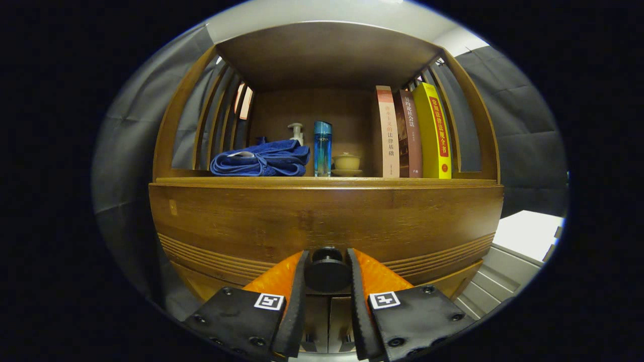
Please report the distance between the lens and the knob seen at x=327, y=274. In millimeters, please. No need to be exact. Just the number.

108

What's the 3D distance the surface at x=261, y=166 to the knob seen at x=327, y=274? In millimeters, please. No need to be exact. Just the number.

236

Would you say the surface at x=285, y=250 sits under 300 mm away from the camera?

yes

does the surface at x=253, y=293 sit closer to the lens than the surface at x=420, y=221 does

yes

